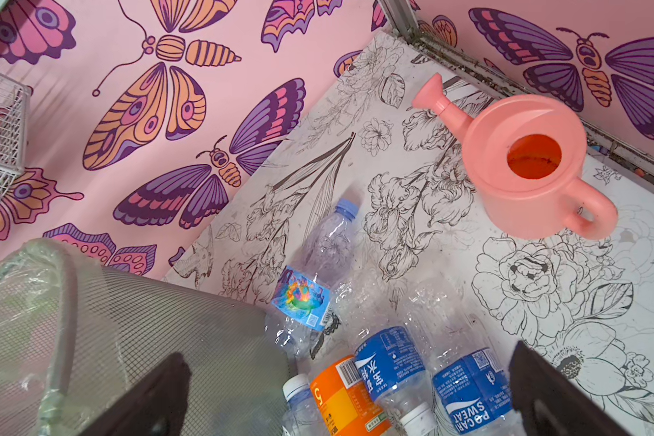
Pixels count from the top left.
The pink watering can lies roughly 10.2 in from the fingertips.
Moving straight along its axis, the tool tip reaches the level of the barcode label seen at 349,372 after 6.8 in.
